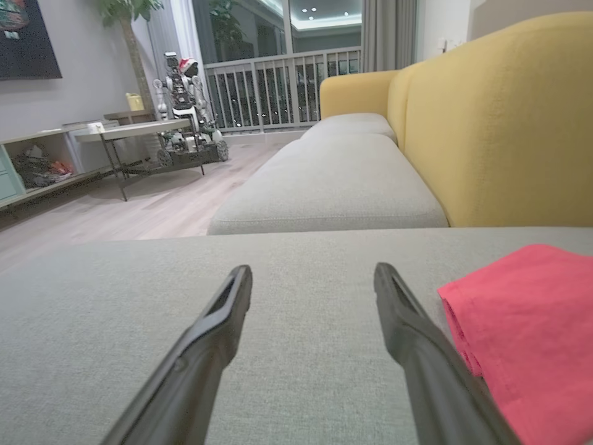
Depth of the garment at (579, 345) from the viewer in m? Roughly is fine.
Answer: 0.2 meters
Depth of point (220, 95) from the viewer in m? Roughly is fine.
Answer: 4.0 meters
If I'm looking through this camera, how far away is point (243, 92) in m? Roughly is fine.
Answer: 3.9 meters
